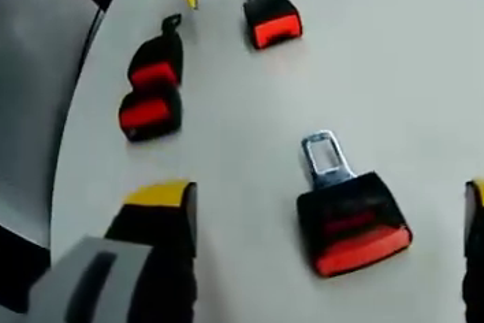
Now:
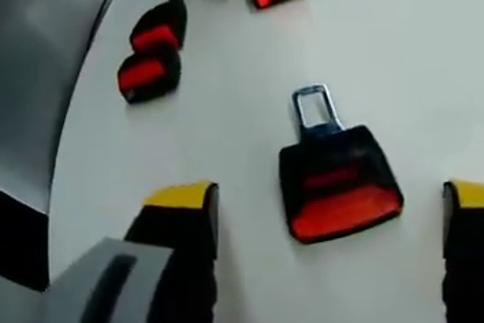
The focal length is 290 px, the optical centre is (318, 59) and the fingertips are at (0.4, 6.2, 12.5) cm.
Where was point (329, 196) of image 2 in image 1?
[347, 238]
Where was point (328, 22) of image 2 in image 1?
[326, 64]
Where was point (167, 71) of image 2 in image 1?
[171, 113]
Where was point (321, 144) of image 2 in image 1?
[335, 190]
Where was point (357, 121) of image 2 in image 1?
[365, 165]
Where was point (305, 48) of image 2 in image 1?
[306, 91]
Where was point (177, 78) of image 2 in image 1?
[179, 118]
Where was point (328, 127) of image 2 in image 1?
[339, 174]
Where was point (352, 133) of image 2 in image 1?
[362, 179]
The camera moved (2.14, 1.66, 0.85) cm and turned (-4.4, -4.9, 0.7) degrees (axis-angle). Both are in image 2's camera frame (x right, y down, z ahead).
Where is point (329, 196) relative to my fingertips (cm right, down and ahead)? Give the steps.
Same point in image 1: (347, 238)
Lens distortion: too large to triangulate
Depth by eye ≈ 11.2 cm
Right of the camera ≈ 0.5 cm
Down from the camera ≈ 5.8 cm
From the fingertips = (right, down, depth) − fingertips = (0.5, 5.8, 11.2) − (0.4, 6.2, 12.5) = (0.1, -0.4, -1.3) cm
Between the fingers? yes
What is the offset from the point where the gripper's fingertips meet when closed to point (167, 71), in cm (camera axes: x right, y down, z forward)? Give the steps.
Same point in image 1: (171, 113)
Lens distortion: significant, but it mostly cancels in the depth
Corrected for the turn = (171, 113) rotated by (4.4, 4.9, -0.7) degrees = (203, 90)
Shift in x = 203 − 167 = 36 px
Pixels from centre = 203 − 318 = -115 px
Depth = (focal length × move right − pixels from centre × move ahead) ÷ shift = (290 × 2.14 − (-115) × 0.85) ÷ 36 = (620.6 − (-97.75)) ÷ 36 = 718.35 ÷ 36 = 20.0 cm
Right of the camera ≈ -11.5 cm
Down from the camera ≈ 1.0 cm
From the fingertips = (right, down, depth) − fingertips = (-11.5, 1.0, 20.0) − (0.4, 6.2, 12.5) = (-11.9, -5.2, 7.5) cm
Between the fingers? no
